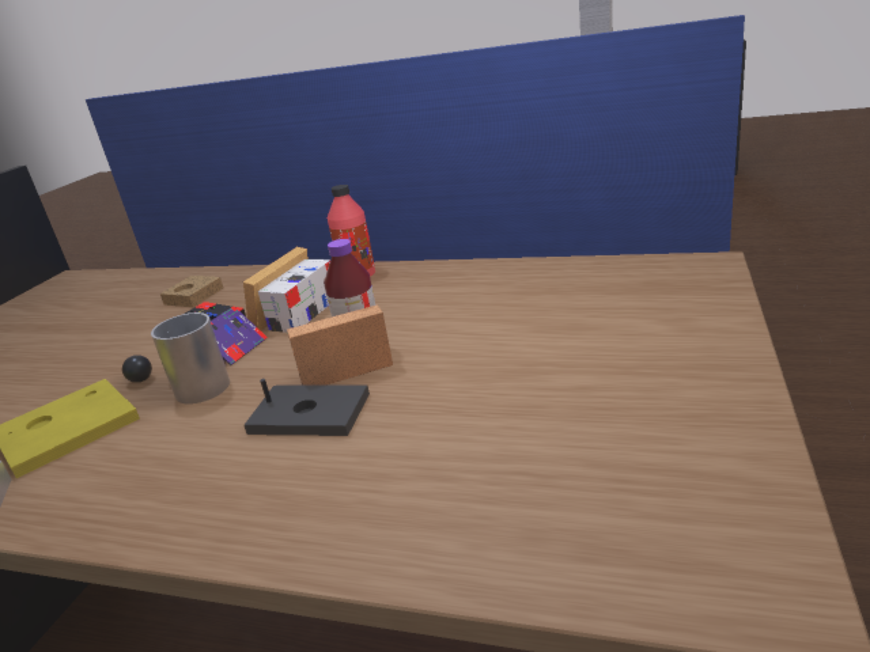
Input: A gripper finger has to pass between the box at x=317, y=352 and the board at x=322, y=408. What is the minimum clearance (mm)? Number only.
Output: 6
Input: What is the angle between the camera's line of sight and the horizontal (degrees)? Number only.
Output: 27
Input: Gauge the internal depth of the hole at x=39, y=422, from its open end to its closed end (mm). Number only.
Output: 8
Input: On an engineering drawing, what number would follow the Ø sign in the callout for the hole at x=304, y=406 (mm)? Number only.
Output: 29
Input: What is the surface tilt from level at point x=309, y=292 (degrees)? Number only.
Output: 90
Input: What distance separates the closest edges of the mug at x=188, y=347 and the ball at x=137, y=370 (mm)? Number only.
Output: 31
